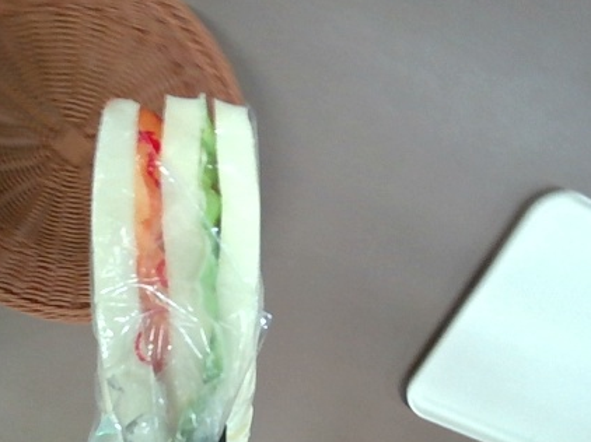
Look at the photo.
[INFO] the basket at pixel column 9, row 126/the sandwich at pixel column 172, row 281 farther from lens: the basket
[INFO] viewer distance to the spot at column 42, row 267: 47.6 cm
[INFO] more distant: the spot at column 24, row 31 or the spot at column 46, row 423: the spot at column 46, row 423
